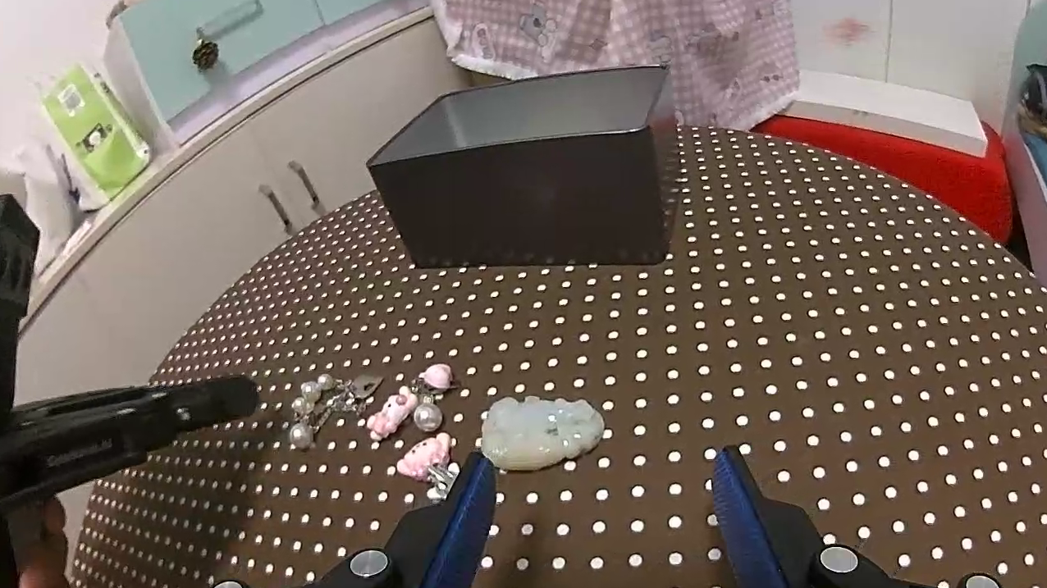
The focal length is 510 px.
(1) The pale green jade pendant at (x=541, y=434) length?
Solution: 4.3 cm.
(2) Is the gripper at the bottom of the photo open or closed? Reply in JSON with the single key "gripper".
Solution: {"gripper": "open"}
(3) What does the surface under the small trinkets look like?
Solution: It is a rounded brown tabletop covered with white dots.
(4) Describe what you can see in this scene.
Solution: An open dark box stands on a brown table with white dots, and in front of it lie a pale carved ornament and some small pink and pearly trinkets. Blue-lined gripper fingers reach in from the bottom edge, and another black device sticks in from the left. Behind the table are pale cabinets, a pink checked cloth and something red with a white slab on it.
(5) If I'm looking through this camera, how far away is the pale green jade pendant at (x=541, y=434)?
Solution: 17.2 cm.
